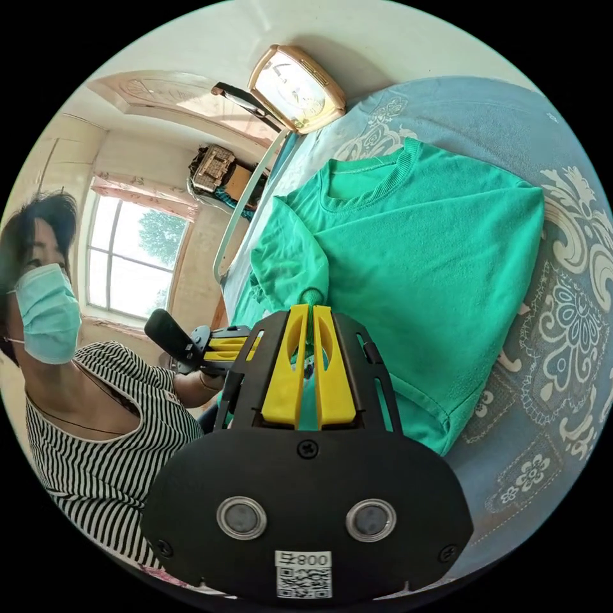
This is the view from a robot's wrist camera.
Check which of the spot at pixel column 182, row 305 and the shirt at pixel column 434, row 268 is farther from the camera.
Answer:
It would be the spot at pixel column 182, row 305.
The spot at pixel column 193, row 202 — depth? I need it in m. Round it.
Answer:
It's about 2.01 metres away.
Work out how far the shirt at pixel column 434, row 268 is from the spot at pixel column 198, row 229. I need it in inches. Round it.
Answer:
121 inches
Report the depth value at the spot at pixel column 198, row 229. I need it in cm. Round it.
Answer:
232 centimetres, roughly.
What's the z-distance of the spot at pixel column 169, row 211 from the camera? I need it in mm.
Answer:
1909 millimetres or so.
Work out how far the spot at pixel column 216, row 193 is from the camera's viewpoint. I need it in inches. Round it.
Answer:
About 65 inches.
